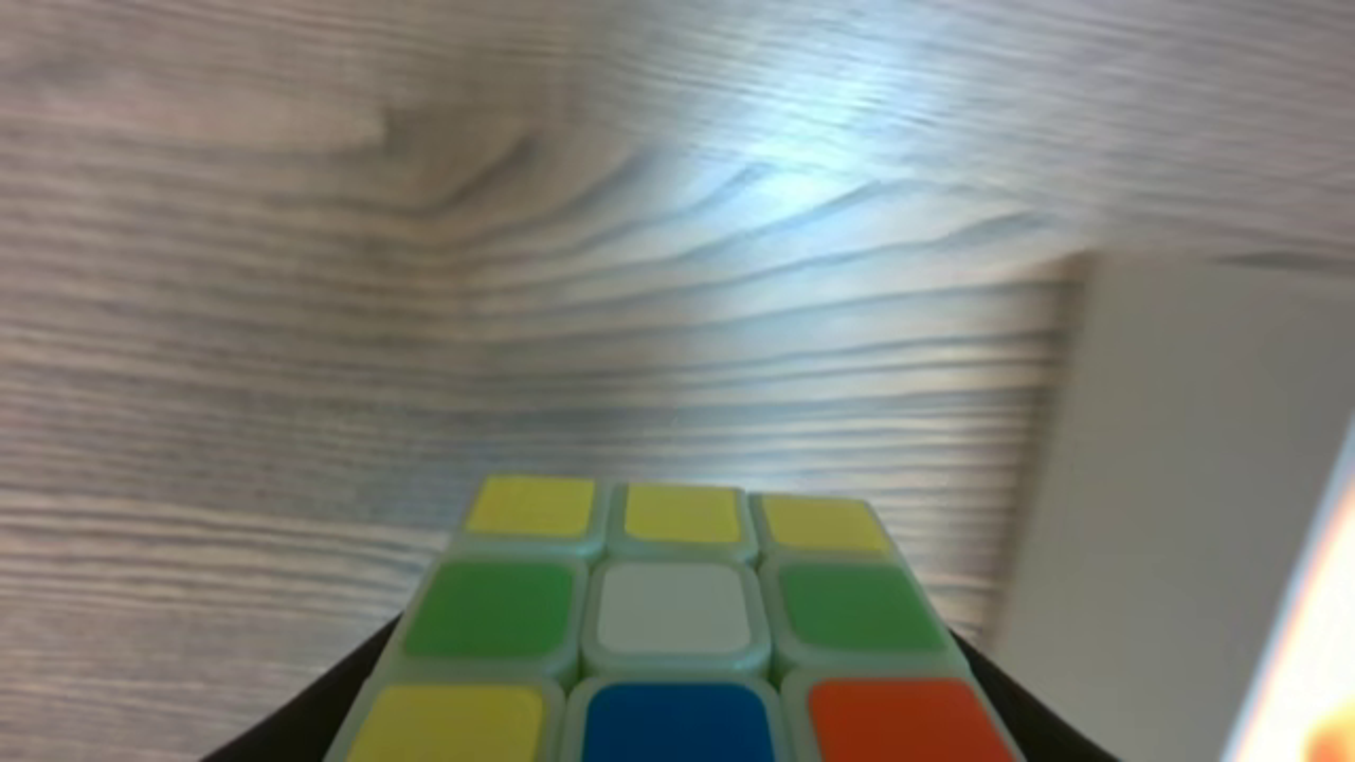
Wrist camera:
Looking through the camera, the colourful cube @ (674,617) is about 68 millimetres away.
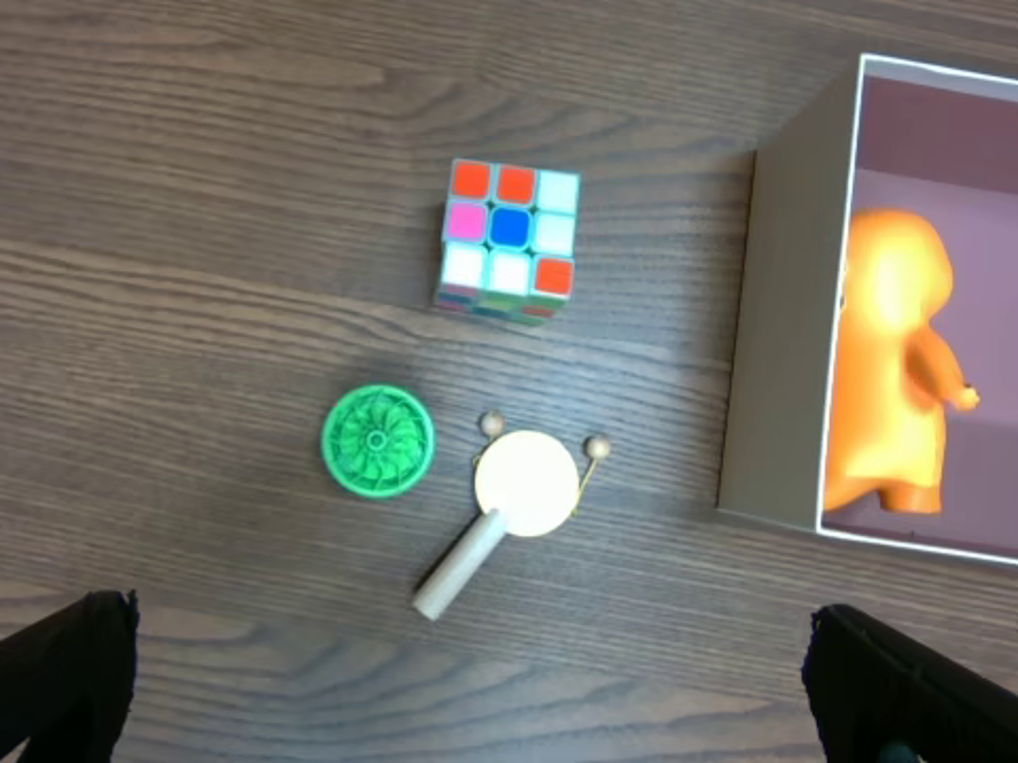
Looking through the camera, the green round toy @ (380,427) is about 316 millimetres away.
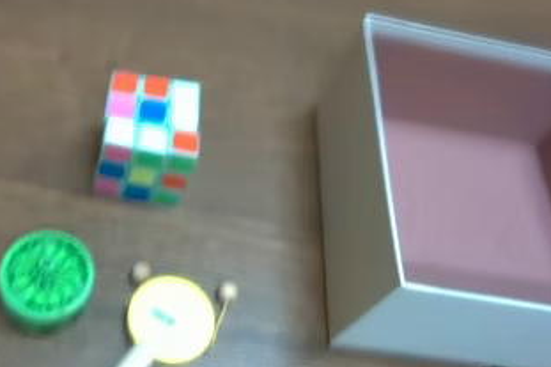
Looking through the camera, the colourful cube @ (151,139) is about 333 millimetres away.
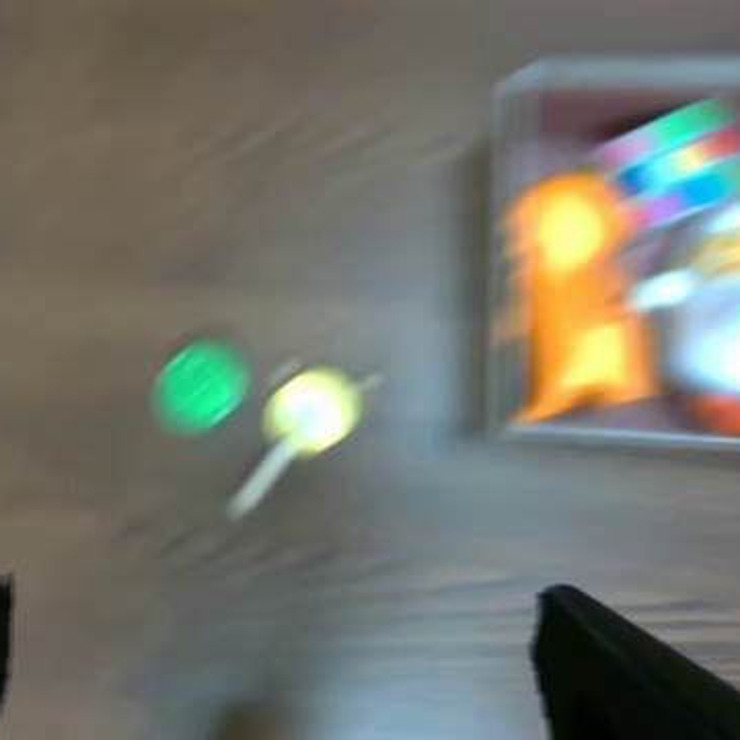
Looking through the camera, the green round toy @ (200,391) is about 429 millimetres away.
